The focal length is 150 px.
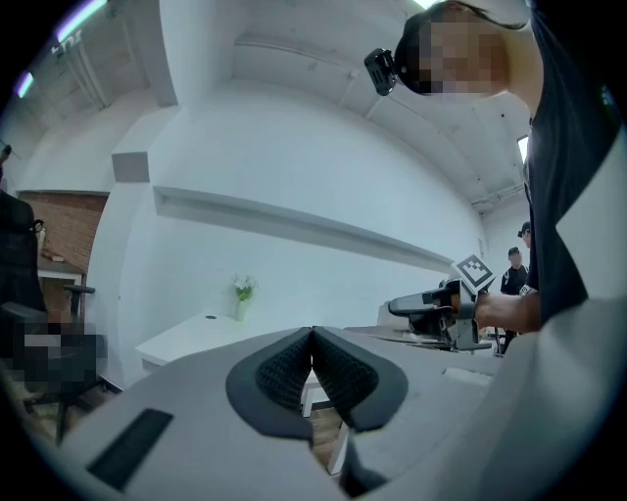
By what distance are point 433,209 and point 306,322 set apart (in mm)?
1981

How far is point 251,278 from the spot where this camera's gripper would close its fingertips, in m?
0.792

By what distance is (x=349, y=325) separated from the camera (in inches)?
42.97

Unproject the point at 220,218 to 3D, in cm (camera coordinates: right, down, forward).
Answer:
(-66.1, -22.8, 94.0)

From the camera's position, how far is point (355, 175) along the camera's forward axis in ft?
3.879

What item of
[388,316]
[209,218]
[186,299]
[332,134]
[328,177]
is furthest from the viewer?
[332,134]

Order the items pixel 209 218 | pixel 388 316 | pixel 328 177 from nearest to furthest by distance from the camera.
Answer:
pixel 388 316
pixel 209 218
pixel 328 177

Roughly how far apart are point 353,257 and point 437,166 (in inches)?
99.34

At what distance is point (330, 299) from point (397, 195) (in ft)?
3.951

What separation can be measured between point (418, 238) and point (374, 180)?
2.426ft

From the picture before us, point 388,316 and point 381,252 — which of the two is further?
point 381,252

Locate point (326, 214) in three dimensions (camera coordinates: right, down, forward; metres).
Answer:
(0.090, -0.251, 1.011)

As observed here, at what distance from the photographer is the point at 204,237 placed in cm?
88.3

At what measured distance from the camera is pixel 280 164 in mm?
979

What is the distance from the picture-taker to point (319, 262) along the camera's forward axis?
43.59 inches

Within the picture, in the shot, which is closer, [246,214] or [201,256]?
[201,256]

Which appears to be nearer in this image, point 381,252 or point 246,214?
point 246,214

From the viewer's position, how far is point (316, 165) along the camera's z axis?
1.075 meters

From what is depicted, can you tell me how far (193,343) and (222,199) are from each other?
849mm

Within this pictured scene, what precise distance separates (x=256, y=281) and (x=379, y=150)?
1.807 metres

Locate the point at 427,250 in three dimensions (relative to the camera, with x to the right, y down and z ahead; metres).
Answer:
(1.213, -0.006, 1.352)

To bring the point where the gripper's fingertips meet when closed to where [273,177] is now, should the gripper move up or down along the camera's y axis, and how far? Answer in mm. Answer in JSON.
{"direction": "up", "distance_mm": 561}

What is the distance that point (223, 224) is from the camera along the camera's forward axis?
94.1 cm

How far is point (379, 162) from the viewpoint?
4.422 feet

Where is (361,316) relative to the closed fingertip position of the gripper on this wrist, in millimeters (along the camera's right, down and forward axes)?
(393, 498, 1031)

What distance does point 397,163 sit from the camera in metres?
1.469

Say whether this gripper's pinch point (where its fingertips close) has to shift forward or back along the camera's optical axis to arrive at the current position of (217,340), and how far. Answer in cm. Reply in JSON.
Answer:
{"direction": "forward", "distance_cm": 39.6}
